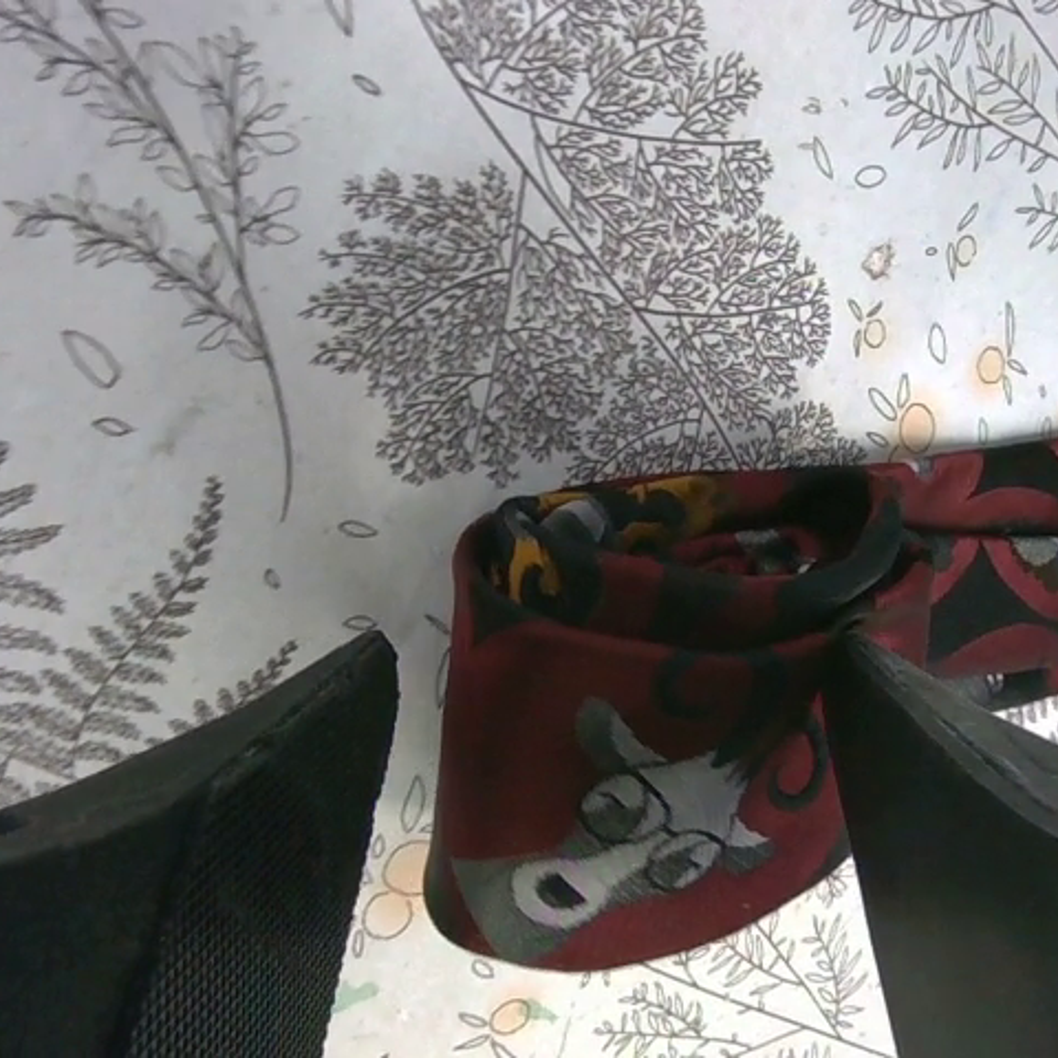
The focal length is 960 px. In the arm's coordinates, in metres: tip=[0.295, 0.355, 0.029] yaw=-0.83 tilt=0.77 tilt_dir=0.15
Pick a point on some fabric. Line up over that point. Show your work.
Fabric: at (1050, 563)
Going straight down, the gripper lands at: (610, 657)
Error right in the image ≈ 0.118 m
Error up in the image ≈ -0.005 m (measured in the arm's xy plane; from this camera angle, the point appears above the landing spot)
Image right, in the arm's axes = (cos(yaw), sin(yaw)) = (cos(-0.83), sin(-0.83)) = (0.675, -0.738)
Image up, in the arm's axes = (-sin(yaw), cos(yaw)) = (0.738, 0.675)
Move = error right × image right + error up × image up = 0.118 × (0.675, -0.738) + (-0.005) × (0.738, 0.675) = (0.076, -0.090) m
Goal = tip + move = (0.295, 0.355) + (0.076, -0.090) = (0.371, 0.265) m
Length of the move = √(0.076² + (-0.090)²) = 0.118 m
Lined up before the move (within 0.02 m)? 0.118 ≥ 0.02, so no
